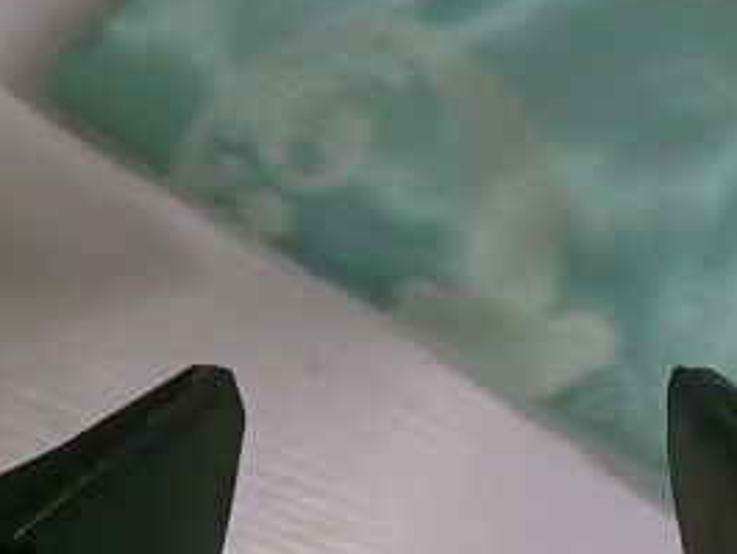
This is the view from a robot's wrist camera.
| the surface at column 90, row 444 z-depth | 4.6 in |
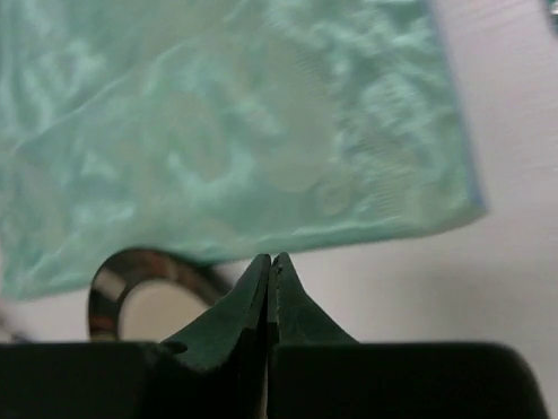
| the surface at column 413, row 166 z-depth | 9.0 in |
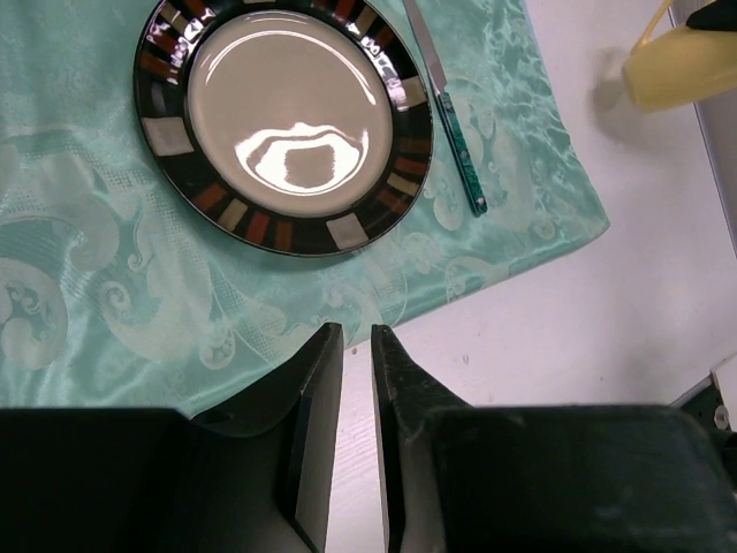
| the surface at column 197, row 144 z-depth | 12.1 in |
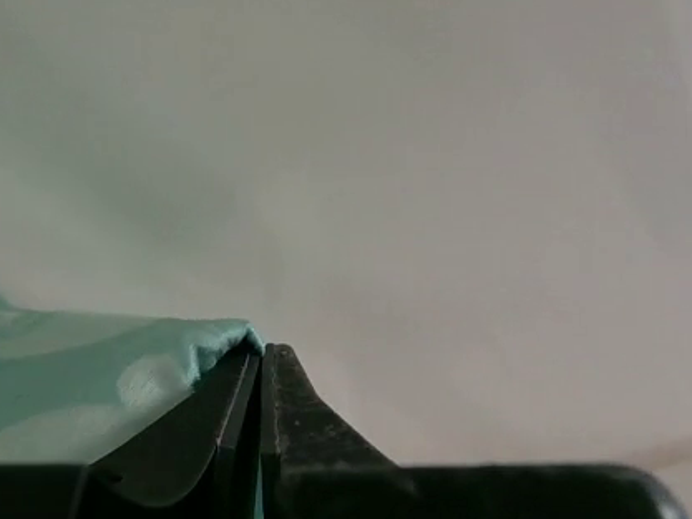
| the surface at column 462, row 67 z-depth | 14.3 in |
